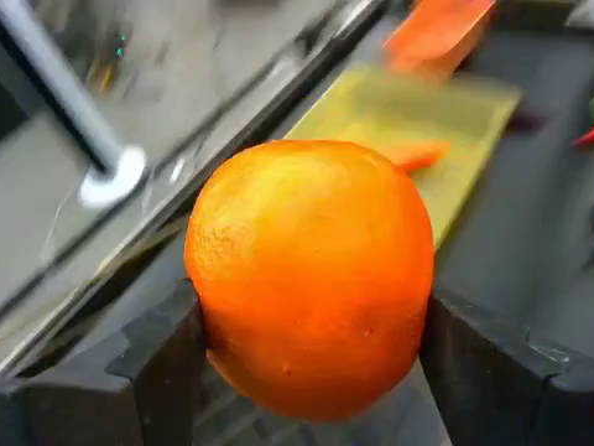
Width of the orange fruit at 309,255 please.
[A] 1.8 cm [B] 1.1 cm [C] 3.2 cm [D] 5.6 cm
D
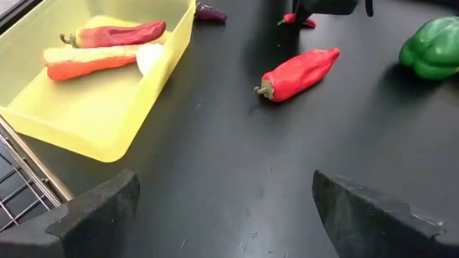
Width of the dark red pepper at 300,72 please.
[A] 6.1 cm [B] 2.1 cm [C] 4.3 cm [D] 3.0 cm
C
